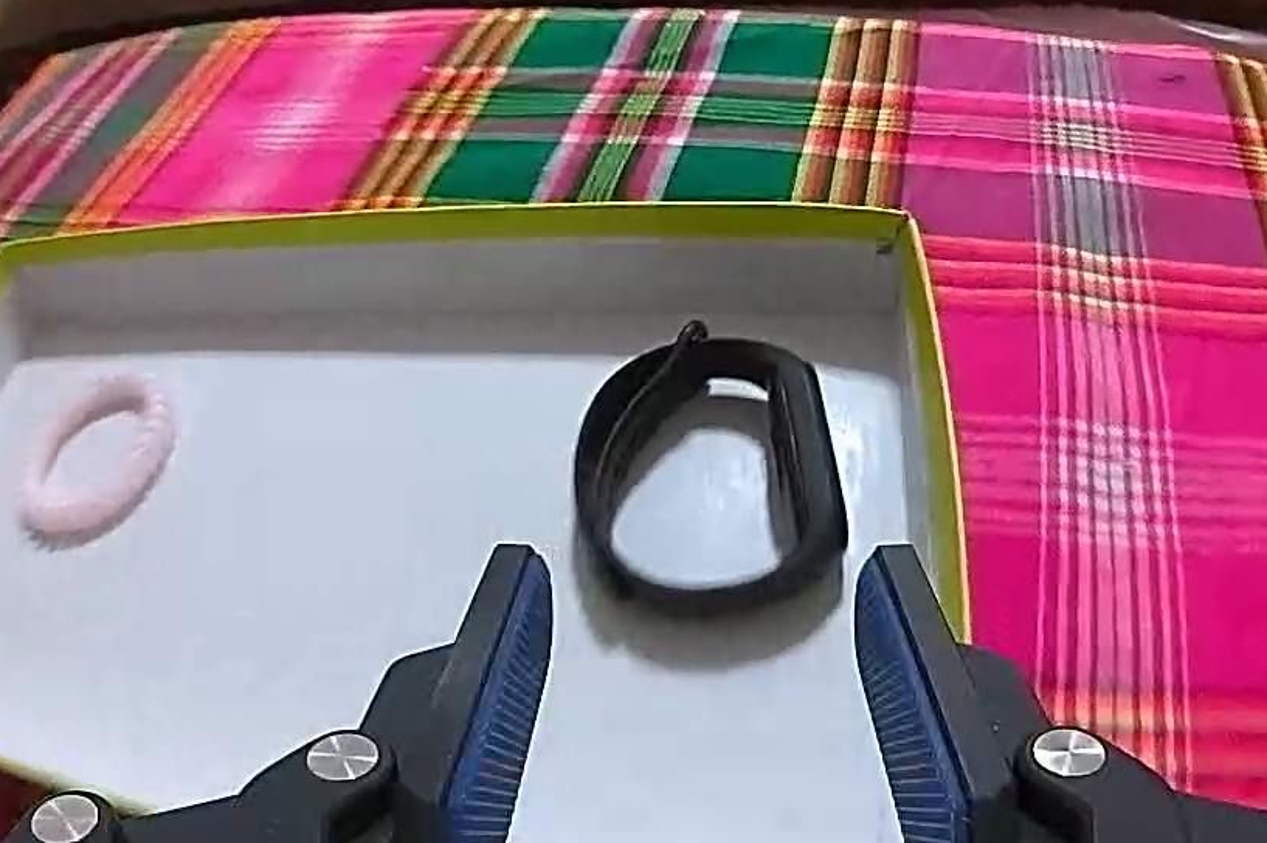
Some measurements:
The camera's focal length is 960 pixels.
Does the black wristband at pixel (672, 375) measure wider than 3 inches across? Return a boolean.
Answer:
False
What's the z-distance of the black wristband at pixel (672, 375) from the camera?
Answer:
~8.2 inches.
